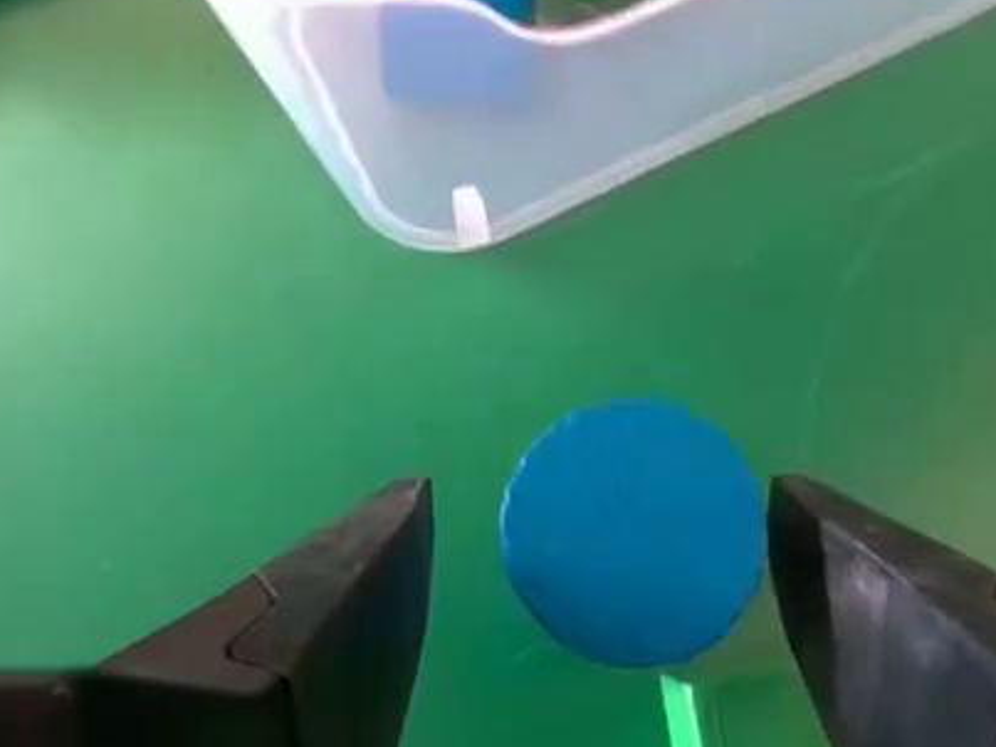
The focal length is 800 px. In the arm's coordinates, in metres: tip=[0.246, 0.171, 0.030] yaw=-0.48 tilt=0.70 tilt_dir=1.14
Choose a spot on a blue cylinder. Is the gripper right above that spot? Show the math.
Blue cylinder: pixel (633, 533)
Going straight down, the gripper lands at: (610, 515)
Offset right in the picture ≈ 0.001 m
Offset up in the picture ≈ -0.005 m
Picture right, in the arm's axes = (cos(yaw), sin(yaw)) = (cos(-0.48), sin(-0.48)) = (0.887, -0.462)
Picture up, in the arm's axes = (-sin(yaw), cos(yaw)) = (0.462, 0.887)
Move = offset right · picture right + offset up · picture up = 0.001 · (0.887, -0.462) + (-0.005) · (0.462, 0.887) = (-0.001, -0.005) m
Goal = tip + move = (0.246, 0.171) + (-0.001, -0.005) = (0.245, 0.166) m
Length of the move = √((-0.001)² + (-0.005)²) = 0.005 m
Lined up (within 0.02 m)? 0.005 < 0.02, so yes
